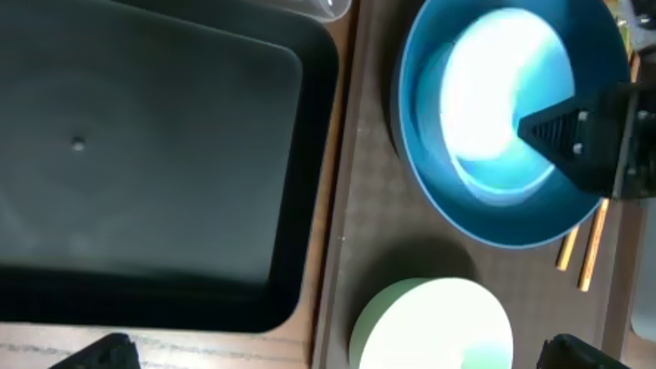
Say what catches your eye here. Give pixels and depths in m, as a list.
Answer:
- small pale-blue bowl (490, 87): 0.354 m
- large dark-blue plate (512, 220): 0.354 m
- green-rimmed white bowl (453, 329): 0.349 m

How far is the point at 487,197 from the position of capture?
14.02 inches

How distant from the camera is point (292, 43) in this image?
305 millimetres

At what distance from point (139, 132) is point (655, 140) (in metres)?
0.292

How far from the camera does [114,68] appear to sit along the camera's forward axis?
0.913 feet

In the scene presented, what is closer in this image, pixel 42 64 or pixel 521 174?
pixel 42 64

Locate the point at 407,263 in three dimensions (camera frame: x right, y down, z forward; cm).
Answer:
(5.9, 5.8, 35.2)

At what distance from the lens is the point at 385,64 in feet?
1.105

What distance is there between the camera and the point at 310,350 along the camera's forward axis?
1.081 feet

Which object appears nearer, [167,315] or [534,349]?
[167,315]

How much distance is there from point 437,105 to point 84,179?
217 millimetres

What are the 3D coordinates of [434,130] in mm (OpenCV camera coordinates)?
(70, -35, 314)

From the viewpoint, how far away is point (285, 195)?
31.5 centimetres

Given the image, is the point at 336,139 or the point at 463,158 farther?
the point at 463,158

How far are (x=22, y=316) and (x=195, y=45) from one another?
0.578 ft

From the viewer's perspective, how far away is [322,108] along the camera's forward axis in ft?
0.996

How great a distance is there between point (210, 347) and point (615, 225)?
1.182ft

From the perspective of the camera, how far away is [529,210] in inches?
14.24
